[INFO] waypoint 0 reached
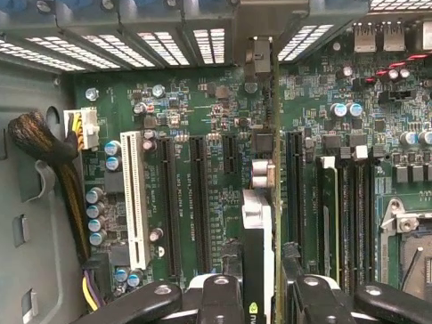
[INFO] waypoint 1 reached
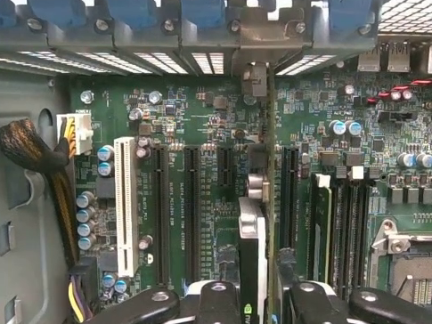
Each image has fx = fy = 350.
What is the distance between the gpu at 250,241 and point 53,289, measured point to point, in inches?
5.6 inches
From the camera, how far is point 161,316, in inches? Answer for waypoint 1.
3.7 inches
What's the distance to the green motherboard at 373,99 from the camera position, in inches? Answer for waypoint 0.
8.6 inches
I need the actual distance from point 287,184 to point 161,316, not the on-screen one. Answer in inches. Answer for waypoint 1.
5.7 inches
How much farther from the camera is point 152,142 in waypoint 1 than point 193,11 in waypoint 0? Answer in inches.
4.4 inches
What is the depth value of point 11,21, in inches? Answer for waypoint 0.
4.5 inches
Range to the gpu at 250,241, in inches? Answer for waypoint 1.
5.8 inches
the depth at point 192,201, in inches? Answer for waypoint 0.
9.1 inches
